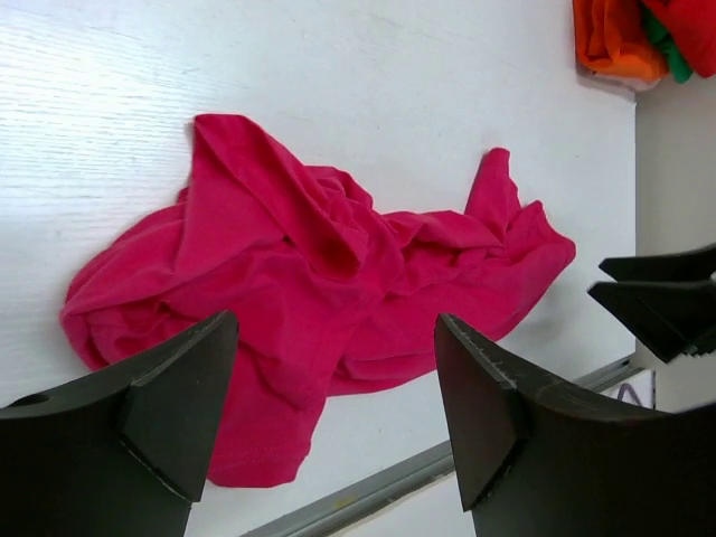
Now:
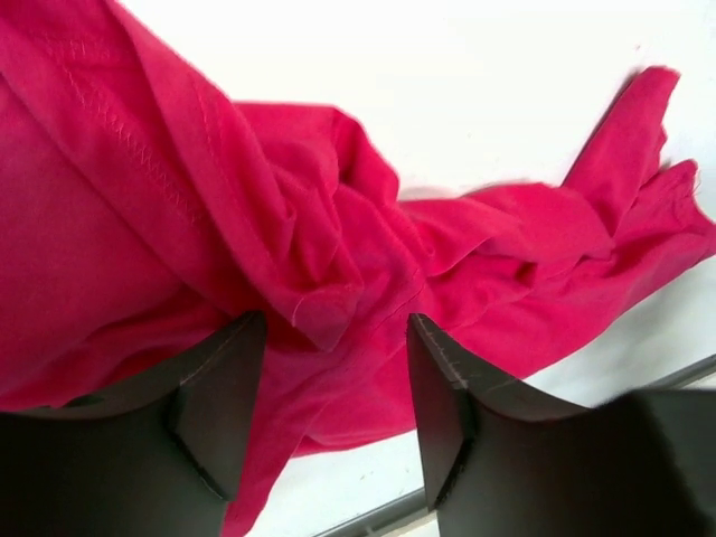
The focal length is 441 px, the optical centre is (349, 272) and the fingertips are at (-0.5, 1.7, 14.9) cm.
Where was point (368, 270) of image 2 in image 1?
[368, 233]
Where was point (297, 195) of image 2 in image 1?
[331, 193]
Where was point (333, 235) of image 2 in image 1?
[350, 213]
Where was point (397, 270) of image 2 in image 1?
[381, 238]
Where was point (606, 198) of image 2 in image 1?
[491, 219]
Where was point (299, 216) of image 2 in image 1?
[333, 201]
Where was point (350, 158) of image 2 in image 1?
[347, 188]
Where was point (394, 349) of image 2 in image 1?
[385, 290]
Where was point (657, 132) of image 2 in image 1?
[508, 182]
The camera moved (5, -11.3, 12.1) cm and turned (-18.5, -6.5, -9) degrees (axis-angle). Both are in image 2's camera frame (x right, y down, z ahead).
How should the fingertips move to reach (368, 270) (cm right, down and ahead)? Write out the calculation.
Match in image 1: (368, 233)
Lens distortion: small
With the camera's turn undone = (368, 233) rotated by (18.5, 6.5, 9) degrees = (441, 87)
Parallax in y = 87 - 270 = -183 px
Pixels from centre = 87 - 272 = -185 px
Depth = (focal length * move down - pixels from centre * move ahead) / parallax = (441 * (-11.3) - (-185) * 12.1) / (-183) = (-4983.3 - (-2238.5)) / (-183) = -2744.8 / (-183) = 15.0 cm
Right of the camera = (x - centre x) * depth / focal length = (368 - 349) * 15.0 / 441 = 0.6 cm
Down from the camera = (y - centre y) * depth / focal length = (270 - 272) * 15.0 / 441 = -0.1 cm
From the fingertips = (right, down, depth) - fingertips = (0.6, -0.1, 15.0) - (-0.5, 1.7, 14.9) = (1.1, -1.8, 0.1) cm
If I closed now, would that point be between the fingertips? maybe
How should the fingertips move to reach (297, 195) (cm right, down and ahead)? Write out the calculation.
Match in image 1: (331, 193)
Lens distortion: small
With the camera's turn undone = (331, 193) rotated by (18.5, 6.5, 9) degrees = (409, 33)
Parallax in y = 33 - 195 = -162 px
Pixels from centre = 33 - 272 = -239 px
Depth = (focal length * move down - pixels from centre * move ahead) / parallax = (441 * (-11.3) - (-239) * 12.1) / (-162) = (-4983.3 - (-2891.9)) / (-162) = -2091.4 / (-162) = 12.9 cm
Right of the camera = (x - centre x) * depth / focal length = (297 - 349) * 12.9 / 441 = -1.5 cm
Down from the camera = (y - centre y) * depth / focal length = (195 - 272) * 12.9 / 441 = -2.3 cm
From the fingertips = (right, down, depth) - fingertips = (-1.5, -2.3, 12.9) - (-0.5, 1.7, 14.9) = (-1.0, -4.0, -2.0) cm
If I closed now, would that point be between the fingertips? no
